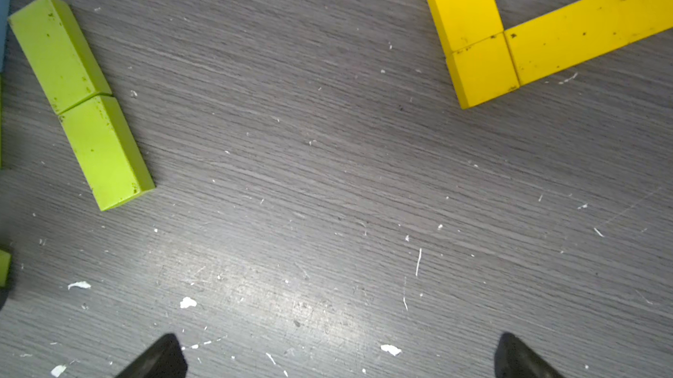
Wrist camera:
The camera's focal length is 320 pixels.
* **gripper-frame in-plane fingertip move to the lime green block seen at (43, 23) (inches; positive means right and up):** [-7.2, 2.9]
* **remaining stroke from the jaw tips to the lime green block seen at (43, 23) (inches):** 5.6
